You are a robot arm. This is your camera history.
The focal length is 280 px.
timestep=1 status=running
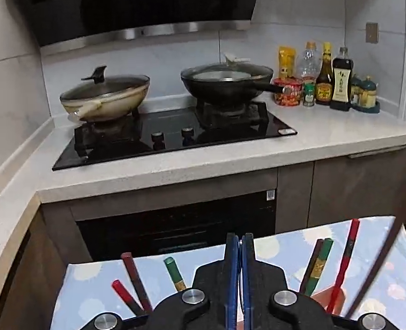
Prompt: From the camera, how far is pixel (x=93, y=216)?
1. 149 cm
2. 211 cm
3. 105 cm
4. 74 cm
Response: 4

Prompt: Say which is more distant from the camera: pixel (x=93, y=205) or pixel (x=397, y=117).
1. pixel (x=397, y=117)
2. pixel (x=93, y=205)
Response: 1

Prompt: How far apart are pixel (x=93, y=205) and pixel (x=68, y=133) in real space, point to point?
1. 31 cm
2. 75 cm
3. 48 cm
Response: 3

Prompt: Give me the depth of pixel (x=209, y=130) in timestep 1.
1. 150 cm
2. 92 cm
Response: 2

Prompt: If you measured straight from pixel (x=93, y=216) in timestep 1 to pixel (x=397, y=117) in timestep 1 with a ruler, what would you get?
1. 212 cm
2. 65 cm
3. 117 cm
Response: 3

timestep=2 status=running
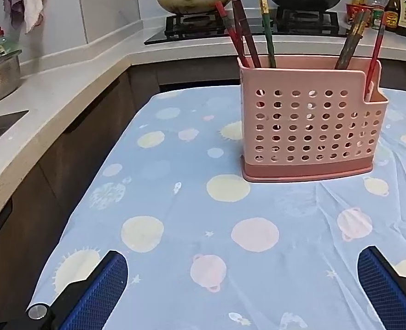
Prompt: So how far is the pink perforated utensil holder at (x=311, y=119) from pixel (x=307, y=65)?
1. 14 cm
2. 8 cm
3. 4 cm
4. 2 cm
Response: 2

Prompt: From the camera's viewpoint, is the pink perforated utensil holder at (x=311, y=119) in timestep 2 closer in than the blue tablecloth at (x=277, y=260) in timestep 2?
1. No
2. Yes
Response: 1

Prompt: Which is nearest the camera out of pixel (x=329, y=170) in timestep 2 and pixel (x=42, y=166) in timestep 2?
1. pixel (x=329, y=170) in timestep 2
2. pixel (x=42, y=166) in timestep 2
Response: 1

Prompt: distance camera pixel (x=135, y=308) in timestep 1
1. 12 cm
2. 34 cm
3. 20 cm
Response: 3

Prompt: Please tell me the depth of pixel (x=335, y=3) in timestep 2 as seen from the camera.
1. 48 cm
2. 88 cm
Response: 2

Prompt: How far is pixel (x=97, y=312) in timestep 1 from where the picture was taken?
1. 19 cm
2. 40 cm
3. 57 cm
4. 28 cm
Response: 2

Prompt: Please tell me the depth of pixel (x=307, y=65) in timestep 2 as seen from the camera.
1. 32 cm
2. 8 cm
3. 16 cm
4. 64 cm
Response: 1

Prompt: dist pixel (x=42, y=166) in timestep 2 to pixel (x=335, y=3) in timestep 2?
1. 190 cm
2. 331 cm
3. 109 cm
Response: 3

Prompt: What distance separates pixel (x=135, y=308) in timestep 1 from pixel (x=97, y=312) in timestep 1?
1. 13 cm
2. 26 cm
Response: 2

